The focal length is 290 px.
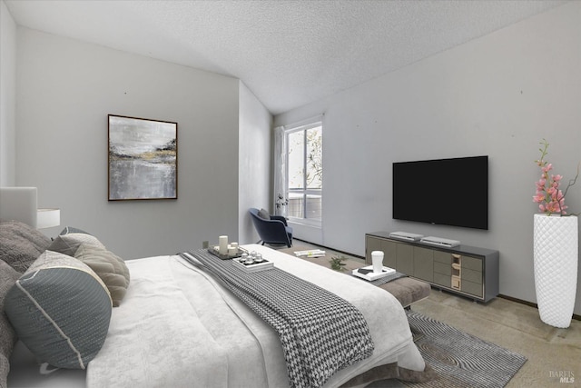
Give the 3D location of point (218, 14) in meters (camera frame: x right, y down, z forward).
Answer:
(-0.76, -1.88, 3.08)

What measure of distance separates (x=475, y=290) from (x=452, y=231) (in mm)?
788

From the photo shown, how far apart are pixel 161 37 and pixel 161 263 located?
2820 millimetres

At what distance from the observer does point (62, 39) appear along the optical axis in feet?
11.0

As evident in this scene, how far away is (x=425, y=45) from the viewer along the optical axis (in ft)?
11.3

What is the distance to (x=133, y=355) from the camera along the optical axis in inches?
40.4

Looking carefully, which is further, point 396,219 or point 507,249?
point 396,219

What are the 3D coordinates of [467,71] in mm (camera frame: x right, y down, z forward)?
(2020, -1395, 3330)

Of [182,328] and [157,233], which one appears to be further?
[157,233]

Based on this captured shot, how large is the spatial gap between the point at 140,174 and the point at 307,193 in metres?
3.14

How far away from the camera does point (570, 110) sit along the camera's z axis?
8.68ft

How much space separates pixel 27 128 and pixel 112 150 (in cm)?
81

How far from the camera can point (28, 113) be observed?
321 centimetres

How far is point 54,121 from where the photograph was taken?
3338 millimetres

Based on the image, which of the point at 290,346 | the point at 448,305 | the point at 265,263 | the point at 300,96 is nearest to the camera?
the point at 290,346

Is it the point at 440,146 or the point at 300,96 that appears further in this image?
the point at 300,96

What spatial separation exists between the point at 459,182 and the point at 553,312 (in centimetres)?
149

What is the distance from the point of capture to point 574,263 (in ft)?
7.84

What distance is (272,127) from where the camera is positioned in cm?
670

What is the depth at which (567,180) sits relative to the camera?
105 inches

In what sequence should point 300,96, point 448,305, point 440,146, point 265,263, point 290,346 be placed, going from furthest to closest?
1. point 300,96
2. point 440,146
3. point 448,305
4. point 265,263
5. point 290,346

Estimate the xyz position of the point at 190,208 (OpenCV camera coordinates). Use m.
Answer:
(-1.45, 0.21, 4.21)

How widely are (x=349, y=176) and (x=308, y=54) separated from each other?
6.49ft
